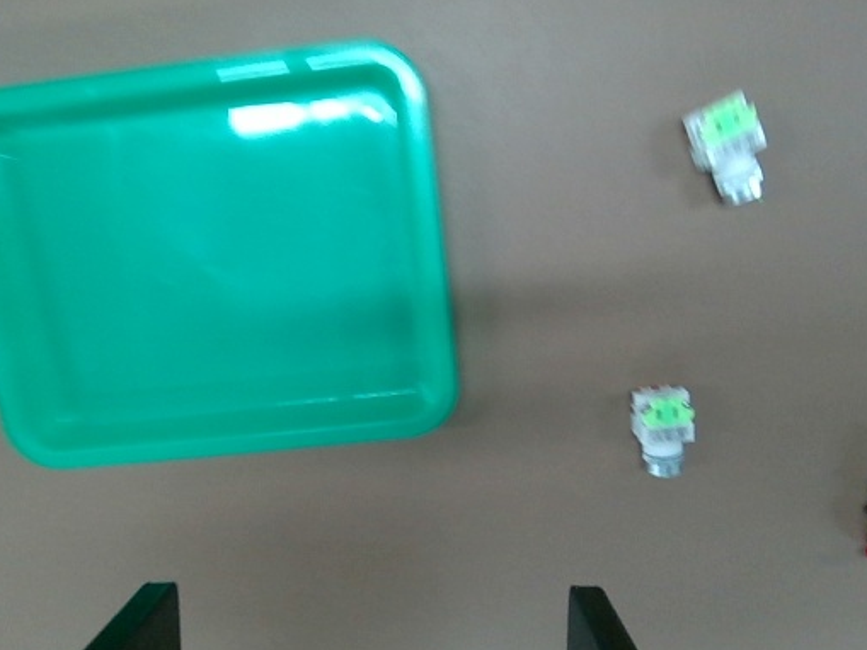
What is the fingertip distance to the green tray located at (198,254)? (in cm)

37.1

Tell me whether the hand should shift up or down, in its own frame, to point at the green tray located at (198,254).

up

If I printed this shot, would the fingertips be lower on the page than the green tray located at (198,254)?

yes

